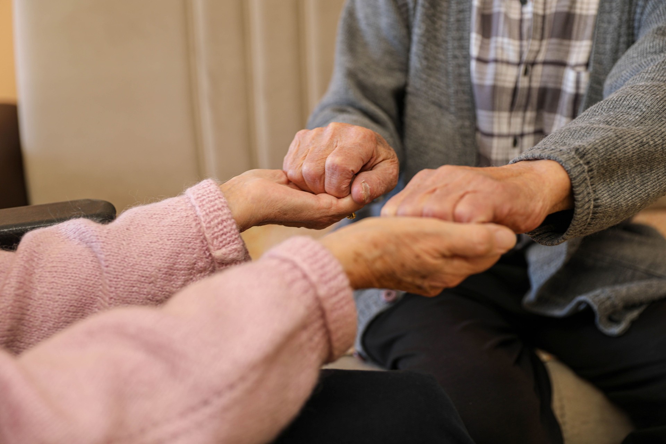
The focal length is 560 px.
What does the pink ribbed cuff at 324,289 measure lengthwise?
I'd put the pink ribbed cuff at 324,289 at 9.5 cm.

